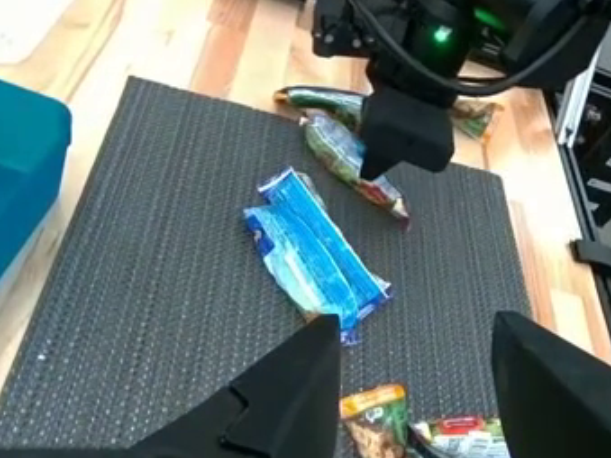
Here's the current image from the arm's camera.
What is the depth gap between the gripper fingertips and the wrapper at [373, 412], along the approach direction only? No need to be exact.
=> 21 centimetres
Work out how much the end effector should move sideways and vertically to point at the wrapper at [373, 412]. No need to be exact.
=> 1 centimetre to the left, 17 centimetres down
